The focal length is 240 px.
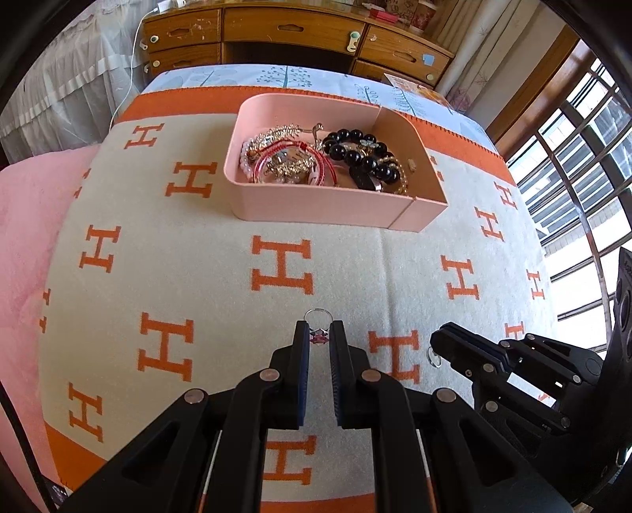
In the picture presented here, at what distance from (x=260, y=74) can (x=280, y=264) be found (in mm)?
324

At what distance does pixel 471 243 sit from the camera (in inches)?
9.12

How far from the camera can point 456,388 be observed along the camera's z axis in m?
0.17

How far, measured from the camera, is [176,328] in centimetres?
15.1

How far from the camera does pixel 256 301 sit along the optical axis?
16.9 centimetres

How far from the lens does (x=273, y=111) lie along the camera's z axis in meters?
0.21

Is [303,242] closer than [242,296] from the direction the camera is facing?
No

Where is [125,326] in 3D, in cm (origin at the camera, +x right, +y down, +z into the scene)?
(-14.6, 4.5, 14.1)

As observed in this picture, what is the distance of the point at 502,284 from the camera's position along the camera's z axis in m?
0.22

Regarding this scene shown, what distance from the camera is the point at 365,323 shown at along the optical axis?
179 mm

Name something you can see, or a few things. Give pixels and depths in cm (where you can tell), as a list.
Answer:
- pink sheet (28, 205)
- pink stone (319, 339): 13.2 cm
- black bead bracelet (357, 152)
- pink jewelry box (316, 203): 17.4 cm
- red bangle (292, 161)
- window (572, 166)

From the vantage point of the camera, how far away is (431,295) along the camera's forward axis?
0.20 metres

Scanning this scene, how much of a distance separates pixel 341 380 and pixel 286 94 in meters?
0.24

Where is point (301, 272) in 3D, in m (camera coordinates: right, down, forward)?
(-0.010, 0.004, 0.184)

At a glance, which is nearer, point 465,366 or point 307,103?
point 465,366

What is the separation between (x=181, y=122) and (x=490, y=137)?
930 millimetres

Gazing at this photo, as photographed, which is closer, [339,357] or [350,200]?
[339,357]

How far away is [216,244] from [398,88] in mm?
425
